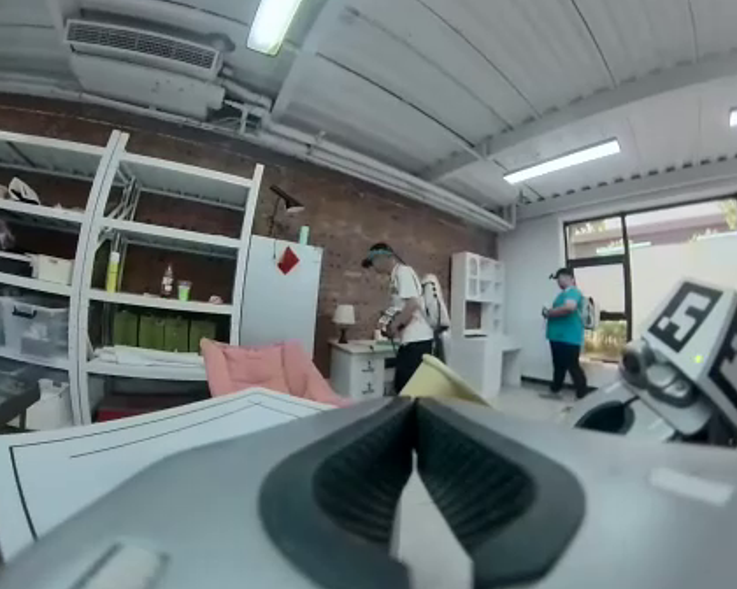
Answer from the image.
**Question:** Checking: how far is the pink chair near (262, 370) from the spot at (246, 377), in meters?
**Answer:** 0.12 metres

